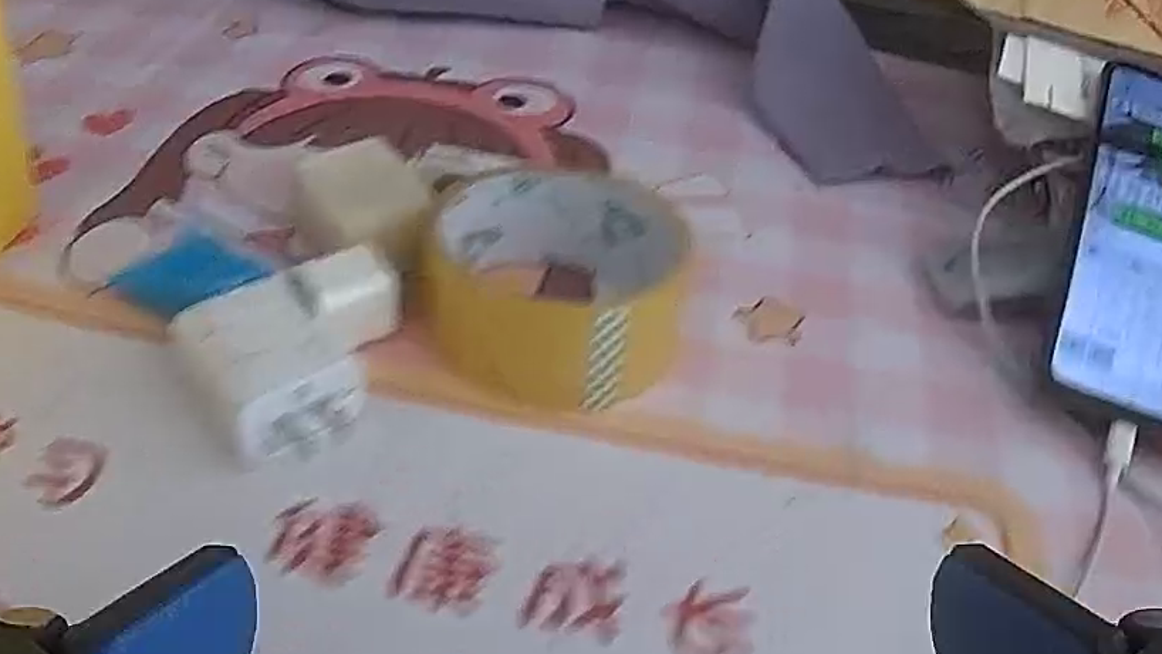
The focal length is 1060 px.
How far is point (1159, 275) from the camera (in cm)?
36.9
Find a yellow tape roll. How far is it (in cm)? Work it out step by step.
Position in the image: (564, 309)
Edges: (422, 269), (681, 306)
Apparent size = √((681 − 422)² + (306 − 269)²) = 262 px
True size ≈ 8.5 cm
Distance = focal length × true size ÷ apparent size = 1060 × 8.5 ÷ 262 = 34.4 cm
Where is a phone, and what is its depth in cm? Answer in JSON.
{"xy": [1148, 314], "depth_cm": 36.3}
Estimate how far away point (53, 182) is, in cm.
41.5
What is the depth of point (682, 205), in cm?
45.1
